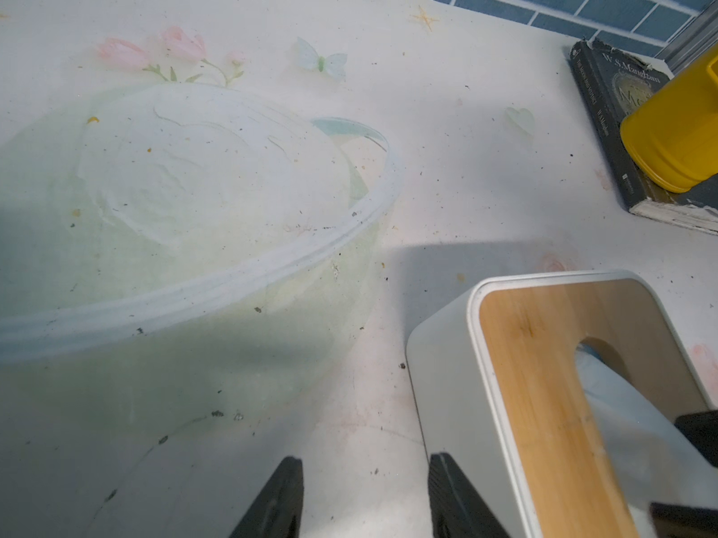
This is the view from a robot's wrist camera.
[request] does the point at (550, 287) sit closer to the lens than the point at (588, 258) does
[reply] yes
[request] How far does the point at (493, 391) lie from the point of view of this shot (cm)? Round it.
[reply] 10
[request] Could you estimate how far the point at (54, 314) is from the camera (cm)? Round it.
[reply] 13
